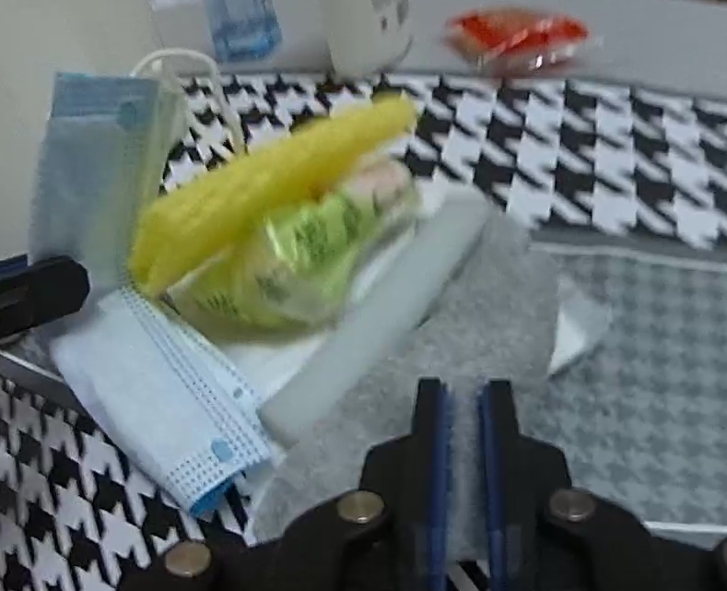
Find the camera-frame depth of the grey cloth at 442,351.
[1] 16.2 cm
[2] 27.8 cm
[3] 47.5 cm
[1]

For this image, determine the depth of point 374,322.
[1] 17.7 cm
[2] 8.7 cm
[1]

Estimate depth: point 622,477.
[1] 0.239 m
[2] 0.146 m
[2]

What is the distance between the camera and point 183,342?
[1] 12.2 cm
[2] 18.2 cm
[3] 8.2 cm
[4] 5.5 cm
[2]

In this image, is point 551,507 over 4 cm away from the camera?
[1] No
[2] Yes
[2]

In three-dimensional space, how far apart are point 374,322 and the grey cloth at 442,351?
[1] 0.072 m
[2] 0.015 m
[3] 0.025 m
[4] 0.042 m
[3]

